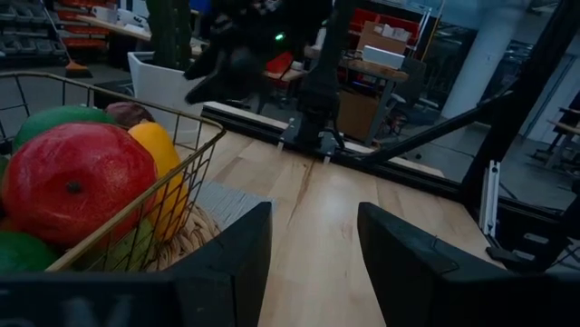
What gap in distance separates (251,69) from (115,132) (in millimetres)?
162

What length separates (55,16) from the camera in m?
3.394

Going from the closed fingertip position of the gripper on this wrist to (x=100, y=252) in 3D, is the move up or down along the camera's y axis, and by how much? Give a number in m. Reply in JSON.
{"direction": "down", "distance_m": 0.030}

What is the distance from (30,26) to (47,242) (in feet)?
14.370

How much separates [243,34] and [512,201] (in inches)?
26.60

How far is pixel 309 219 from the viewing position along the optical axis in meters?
0.442

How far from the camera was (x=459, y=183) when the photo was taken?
67.5cm

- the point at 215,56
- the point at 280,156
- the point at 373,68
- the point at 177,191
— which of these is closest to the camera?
the point at 177,191

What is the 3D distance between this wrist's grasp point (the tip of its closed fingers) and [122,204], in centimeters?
12.3

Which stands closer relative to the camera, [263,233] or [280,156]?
[263,233]

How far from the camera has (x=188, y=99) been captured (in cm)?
35.8

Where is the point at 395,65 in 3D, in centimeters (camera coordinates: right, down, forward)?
(82.5, -79.9, 232.7)

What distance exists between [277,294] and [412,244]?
0.852 ft

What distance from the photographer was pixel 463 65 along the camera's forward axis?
15.623 ft

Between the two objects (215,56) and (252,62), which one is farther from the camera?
(215,56)

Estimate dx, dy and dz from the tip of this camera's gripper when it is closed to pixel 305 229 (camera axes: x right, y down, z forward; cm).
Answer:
(1.0, 7.1, 30.9)

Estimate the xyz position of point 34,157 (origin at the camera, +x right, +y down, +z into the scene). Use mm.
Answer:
(-137, -5, 155)

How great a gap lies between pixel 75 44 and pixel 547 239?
15.241ft

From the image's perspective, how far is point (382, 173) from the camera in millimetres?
655

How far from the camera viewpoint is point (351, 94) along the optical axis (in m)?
2.720

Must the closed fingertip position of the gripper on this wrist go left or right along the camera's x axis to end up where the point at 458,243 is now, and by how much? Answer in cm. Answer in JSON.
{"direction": "right", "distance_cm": 26.6}

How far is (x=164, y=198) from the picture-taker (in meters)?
0.202

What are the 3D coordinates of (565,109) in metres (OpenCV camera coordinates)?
(4.023, -0.833, 4.260)

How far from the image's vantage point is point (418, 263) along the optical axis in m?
0.067

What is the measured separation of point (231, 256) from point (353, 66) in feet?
7.773

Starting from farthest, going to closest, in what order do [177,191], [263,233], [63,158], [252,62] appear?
[252,62]
[177,191]
[63,158]
[263,233]
